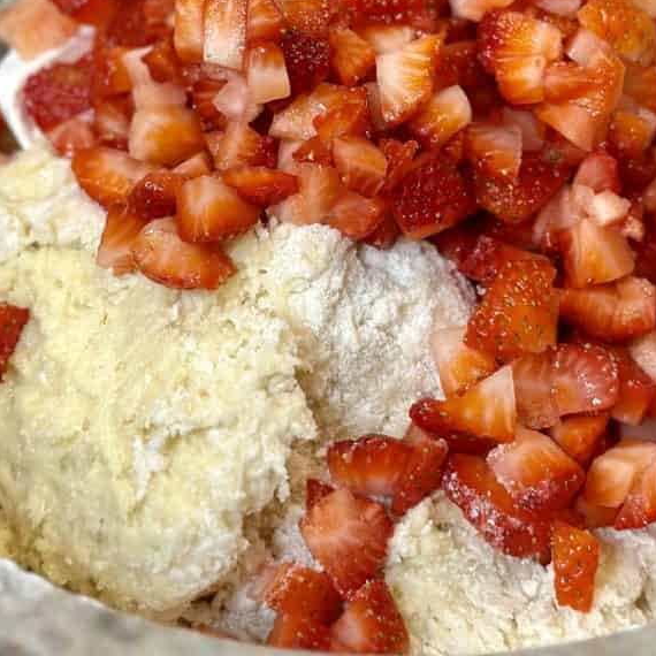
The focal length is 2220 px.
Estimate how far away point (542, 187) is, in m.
0.509
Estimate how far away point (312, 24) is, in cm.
50.7
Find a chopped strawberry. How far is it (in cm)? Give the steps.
Location: (348, 538)
Opposite edges: (334, 489), (360, 586)
Apparent size = sqrt((360 - 334)^2 + (586 - 489)^2) = 100 px
Actual size: about 2.2 cm
Depth = focal length * actual size / apparent size = 2220 * 2.2 / 100 = 48.8 cm
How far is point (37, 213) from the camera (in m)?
0.519
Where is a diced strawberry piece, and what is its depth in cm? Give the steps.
Location: (516, 312)
Opposite edges: (487, 352), (550, 264)
Apparent size = sqrt((550 - 487)^2 + (352 - 264)^2) = 108 px
Actual size: about 2.4 cm
Depth = focal length * actual size / apparent size = 2220 * 2.4 / 108 = 49.3 cm
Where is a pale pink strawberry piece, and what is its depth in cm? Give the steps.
Location: (495, 509)
Opposite edges: (448, 463), (548, 559)
Apparent size = sqrt((548 - 448)^2 + (559 - 463)^2) = 139 px
Actual size: about 3.1 cm
Depth = focal length * actual size / apparent size = 2220 * 3.1 / 139 = 49.5 cm
